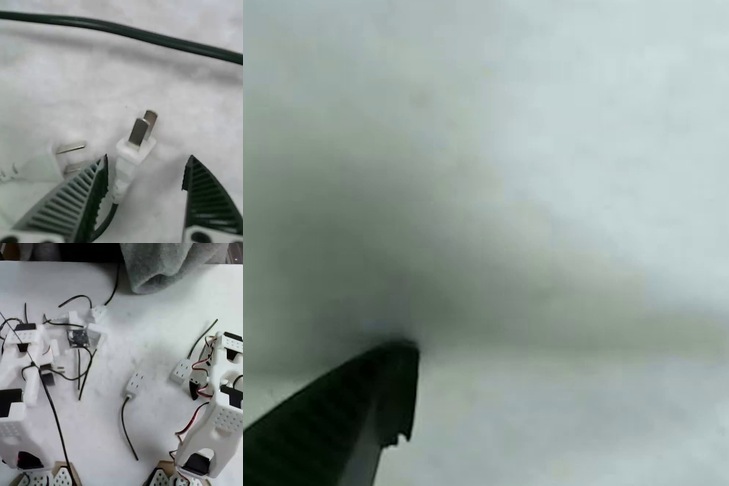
<question>does the camera sit more than 5.9 centimeters from the point at x=647, y=257</question>
<answer>Yes.</answer>
<question>Need depth of the point at x=603, y=446 from the camera. A rough figure will do.</question>
<answer>About 15 centimeters.</answer>
<question>Guess how far the point at x=437, y=86 is from the lens. A rough figure will do.</question>
<answer>About 7 centimeters.</answer>
<question>Give the depth of the point at x=553, y=483 relative to the camera. A rough figure will do.</question>
<answer>About 16 centimeters.</answer>
<question>In this picture, how far from the camera is the point at x=499, y=175? A rough figure will do.</question>
<answer>About 8 centimeters.</answer>
<question>Tell me how far into the scene the point at x=663, y=194 sits, measured from the camera. A rough figure will do.</question>
<answer>About 9 centimeters.</answer>
<question>Depth estimate for the point at x=490, y=86, please. A rough figure will do.</question>
<answer>About 7 centimeters.</answer>
